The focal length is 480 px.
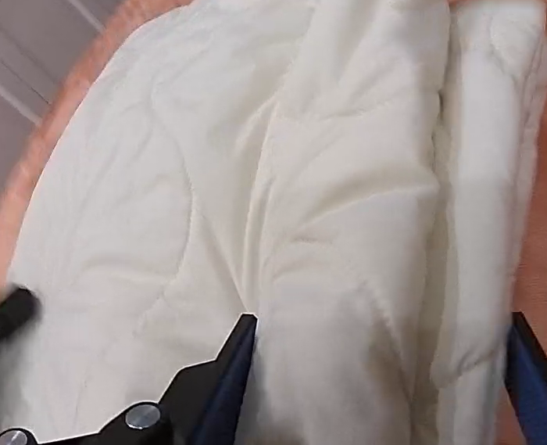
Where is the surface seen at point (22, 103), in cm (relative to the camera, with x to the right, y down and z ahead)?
(-74.0, -31.7, 121.8)

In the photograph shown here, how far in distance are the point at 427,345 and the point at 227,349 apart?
0.04m

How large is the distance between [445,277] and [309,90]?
0.07 metres

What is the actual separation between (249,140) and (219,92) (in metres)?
0.03

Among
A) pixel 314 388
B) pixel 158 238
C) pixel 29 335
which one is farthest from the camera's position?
pixel 29 335

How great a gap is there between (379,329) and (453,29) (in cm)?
9.8

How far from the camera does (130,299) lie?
6.24 inches

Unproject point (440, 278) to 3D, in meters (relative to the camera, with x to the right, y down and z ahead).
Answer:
(0.039, 0.013, 0.107)

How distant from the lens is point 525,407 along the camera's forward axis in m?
0.09

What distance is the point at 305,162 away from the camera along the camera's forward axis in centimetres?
12.9

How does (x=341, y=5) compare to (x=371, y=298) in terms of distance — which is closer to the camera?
(x=371, y=298)

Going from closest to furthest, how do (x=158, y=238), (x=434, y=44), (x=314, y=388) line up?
(x=314, y=388)
(x=434, y=44)
(x=158, y=238)

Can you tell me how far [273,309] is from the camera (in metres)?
0.11

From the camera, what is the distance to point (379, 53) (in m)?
0.13

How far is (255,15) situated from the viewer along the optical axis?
18.4cm

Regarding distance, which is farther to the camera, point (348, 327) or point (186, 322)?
point (186, 322)

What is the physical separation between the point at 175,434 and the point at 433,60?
0.373 feet

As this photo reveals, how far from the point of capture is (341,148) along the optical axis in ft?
0.40

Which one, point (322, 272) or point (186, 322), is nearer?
point (322, 272)

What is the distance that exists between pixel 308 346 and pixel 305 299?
11mm

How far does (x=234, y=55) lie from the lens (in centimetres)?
17.8

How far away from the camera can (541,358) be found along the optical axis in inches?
3.35

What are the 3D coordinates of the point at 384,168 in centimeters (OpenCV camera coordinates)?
(2.6, -1.3, 11.2)
